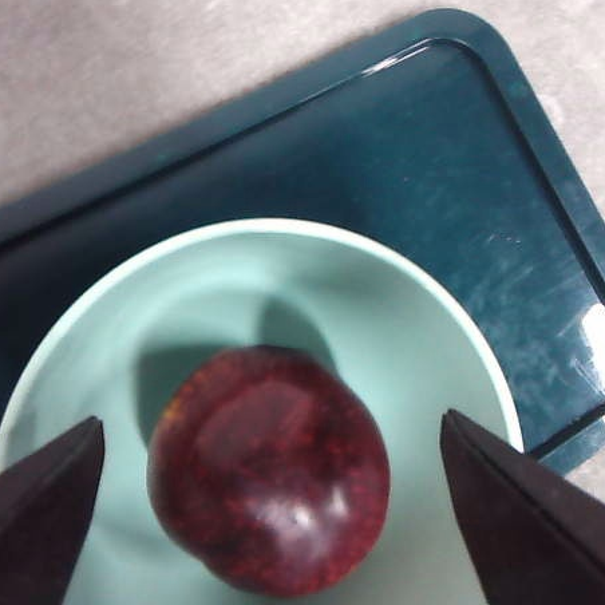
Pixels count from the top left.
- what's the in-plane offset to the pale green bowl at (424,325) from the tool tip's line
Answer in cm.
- 3.9 cm to the right, 0.4 cm up.
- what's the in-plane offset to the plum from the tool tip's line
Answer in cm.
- 0.2 cm to the left, 1.6 cm down.
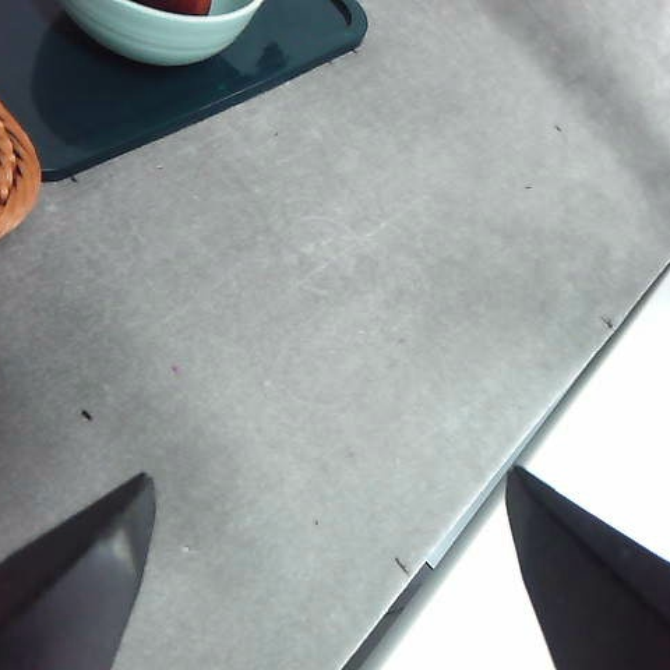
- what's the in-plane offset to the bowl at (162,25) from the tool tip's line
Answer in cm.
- 8.3 cm to the left, 10.4 cm up.
